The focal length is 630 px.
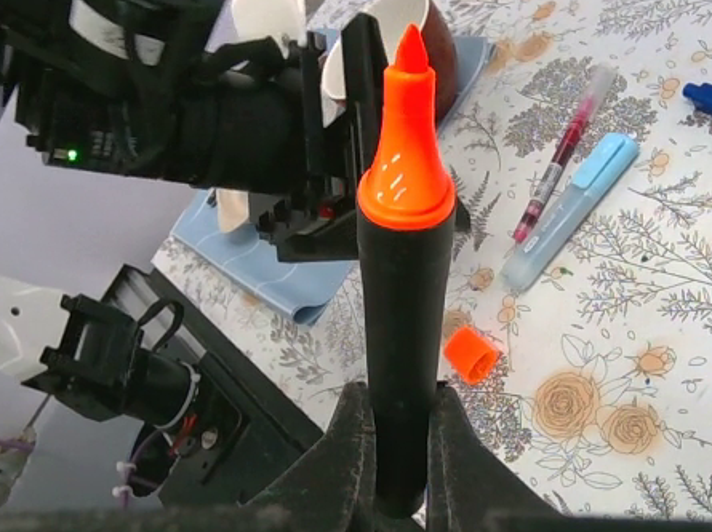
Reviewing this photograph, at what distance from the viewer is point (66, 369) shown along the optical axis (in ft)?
1.610

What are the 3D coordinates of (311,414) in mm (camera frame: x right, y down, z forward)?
(-34, 115, 483)

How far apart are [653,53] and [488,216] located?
0.513ft

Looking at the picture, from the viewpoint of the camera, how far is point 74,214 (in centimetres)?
80.7

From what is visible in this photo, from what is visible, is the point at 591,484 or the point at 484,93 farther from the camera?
the point at 484,93

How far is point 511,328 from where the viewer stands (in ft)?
1.291

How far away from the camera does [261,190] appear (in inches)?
12.71

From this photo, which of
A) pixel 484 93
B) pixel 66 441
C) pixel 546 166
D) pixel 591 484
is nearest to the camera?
pixel 591 484

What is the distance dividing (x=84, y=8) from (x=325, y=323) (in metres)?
0.333

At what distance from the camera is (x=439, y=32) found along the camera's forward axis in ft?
1.632

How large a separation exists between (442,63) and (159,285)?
446mm

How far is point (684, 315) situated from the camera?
32.0cm

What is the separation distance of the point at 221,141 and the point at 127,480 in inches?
17.29

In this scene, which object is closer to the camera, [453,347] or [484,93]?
[453,347]

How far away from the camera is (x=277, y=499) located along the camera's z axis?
0.080m

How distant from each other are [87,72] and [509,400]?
0.273 m

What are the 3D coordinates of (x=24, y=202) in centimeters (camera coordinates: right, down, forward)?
(-38.4, -7.2, 77.3)

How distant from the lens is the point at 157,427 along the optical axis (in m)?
0.586

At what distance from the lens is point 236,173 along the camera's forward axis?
1.008 feet

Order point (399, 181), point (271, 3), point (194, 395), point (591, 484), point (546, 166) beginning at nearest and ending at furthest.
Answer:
point (399, 181) → point (591, 484) → point (271, 3) → point (546, 166) → point (194, 395)

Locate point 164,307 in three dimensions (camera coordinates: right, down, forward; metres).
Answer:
(-0.219, 0.049, 0.742)

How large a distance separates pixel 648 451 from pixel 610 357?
58 mm

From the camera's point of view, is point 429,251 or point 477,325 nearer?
point 429,251
